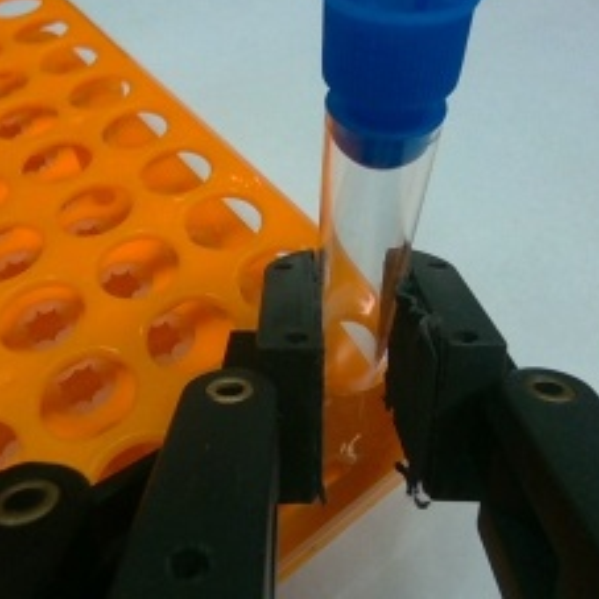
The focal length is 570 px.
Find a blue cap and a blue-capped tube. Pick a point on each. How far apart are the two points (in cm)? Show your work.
Blue cap: pixel (399, 35), depth ≈ 4.7 cm
Blue-capped tube: pixel (368, 209), depth ≈ 6.5 cm
Offset in the image plane ≈ 1.2 cm
Depth offset = 6.5 - 4.7 = 1.8 cm
Straight-line distance = √(offset in the image plane² + depth offset²) = √(1.2² + 1.8²) = 2.2 cm
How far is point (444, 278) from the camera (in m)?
0.090
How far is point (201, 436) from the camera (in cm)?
6.3
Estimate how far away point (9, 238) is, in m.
0.134
